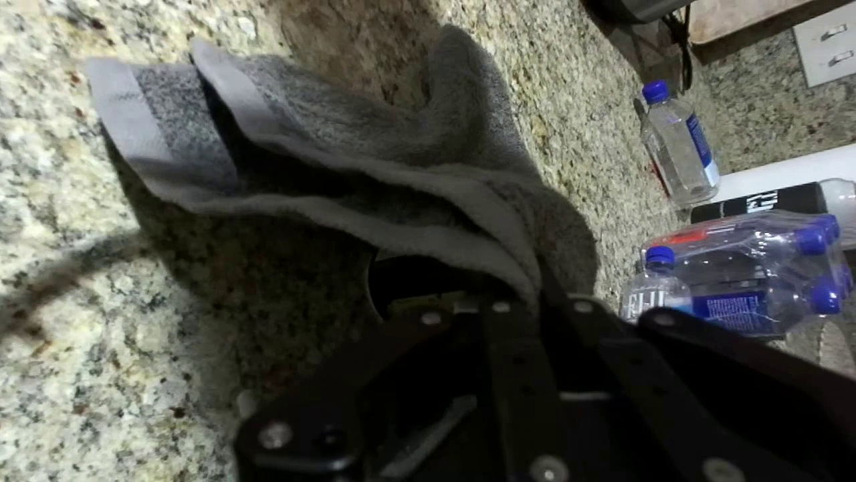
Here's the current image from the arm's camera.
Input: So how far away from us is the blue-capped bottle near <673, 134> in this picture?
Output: about 66.7 cm
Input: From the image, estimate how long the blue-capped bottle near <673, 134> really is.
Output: about 18.1 cm
